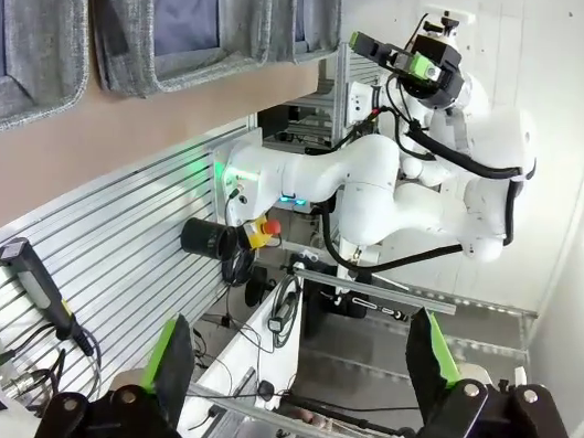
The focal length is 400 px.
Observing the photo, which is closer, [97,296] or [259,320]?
[97,296]

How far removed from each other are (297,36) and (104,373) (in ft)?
2.680

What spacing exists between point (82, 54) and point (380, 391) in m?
3.410

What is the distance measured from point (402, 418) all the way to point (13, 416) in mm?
3197

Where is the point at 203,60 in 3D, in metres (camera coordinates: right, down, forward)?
(-0.128, -0.233, 0.545)

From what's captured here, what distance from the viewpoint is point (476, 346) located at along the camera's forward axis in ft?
11.783

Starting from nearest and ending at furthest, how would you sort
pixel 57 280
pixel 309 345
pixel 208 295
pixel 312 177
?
pixel 57 280 → pixel 312 177 → pixel 208 295 → pixel 309 345

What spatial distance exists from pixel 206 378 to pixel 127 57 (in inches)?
29.11

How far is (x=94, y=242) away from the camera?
0.613 m

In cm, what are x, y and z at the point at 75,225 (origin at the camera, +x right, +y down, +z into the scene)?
(-34.2, 1.0, 56.9)

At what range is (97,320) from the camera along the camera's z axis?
0.648 meters

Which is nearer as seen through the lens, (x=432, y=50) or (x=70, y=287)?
(x=432, y=50)

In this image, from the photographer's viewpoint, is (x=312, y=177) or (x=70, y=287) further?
(x=312, y=177)

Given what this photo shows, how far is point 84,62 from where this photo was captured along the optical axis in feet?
0.927

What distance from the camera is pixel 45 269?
19.64 inches

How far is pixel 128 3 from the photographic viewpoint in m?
0.324

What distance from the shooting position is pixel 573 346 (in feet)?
8.614

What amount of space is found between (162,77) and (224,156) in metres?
0.464

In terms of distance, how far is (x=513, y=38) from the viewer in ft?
9.321

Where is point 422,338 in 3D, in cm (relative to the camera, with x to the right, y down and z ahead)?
(4.4, 4.0, 12.6)

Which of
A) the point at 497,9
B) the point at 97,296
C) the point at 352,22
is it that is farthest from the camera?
the point at 352,22

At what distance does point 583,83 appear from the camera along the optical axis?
8.939ft

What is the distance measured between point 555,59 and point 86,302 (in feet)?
12.293
